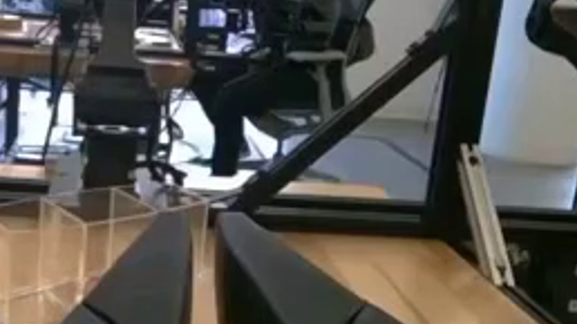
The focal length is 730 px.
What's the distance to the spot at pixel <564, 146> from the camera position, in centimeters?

Depth: 466.9cm.

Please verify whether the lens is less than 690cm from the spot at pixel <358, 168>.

yep

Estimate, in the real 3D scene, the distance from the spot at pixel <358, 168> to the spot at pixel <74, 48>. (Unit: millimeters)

Somewhere around 2461mm.

